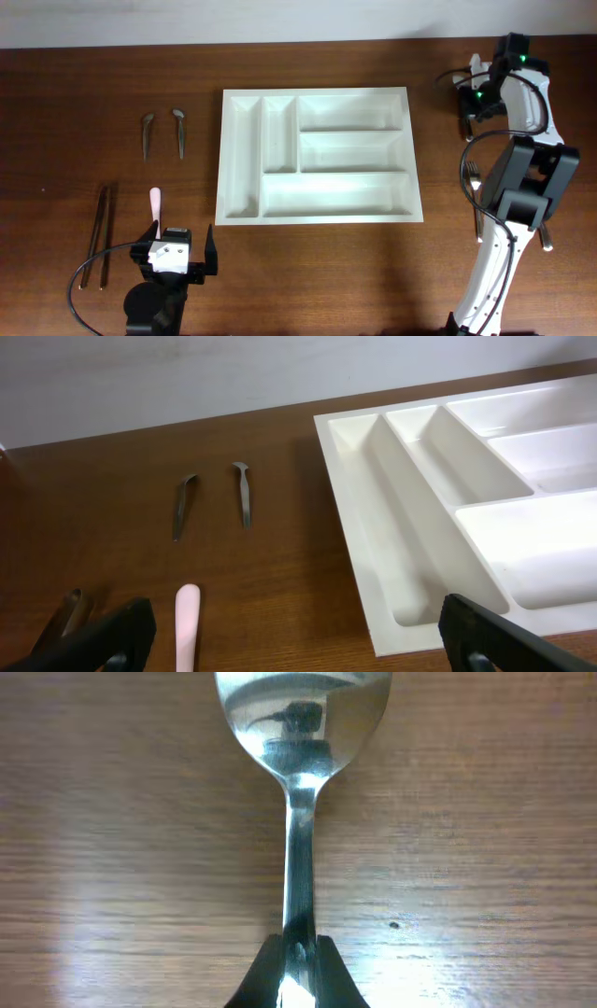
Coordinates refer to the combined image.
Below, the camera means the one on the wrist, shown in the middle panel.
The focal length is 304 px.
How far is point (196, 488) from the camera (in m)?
0.410
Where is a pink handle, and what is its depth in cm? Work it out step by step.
Location: (187, 626)
Endpoints: (174, 627), (197, 628)
Span in the image = sqrt((197 - 174)^2 + (628 - 627)^2) = 23 px
Real span: about 2.0 cm
Depth = focal length * real span / span in the image = 304 * 2.0 / 23 = 26.4 cm
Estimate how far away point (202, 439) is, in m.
0.521
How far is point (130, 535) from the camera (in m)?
0.355
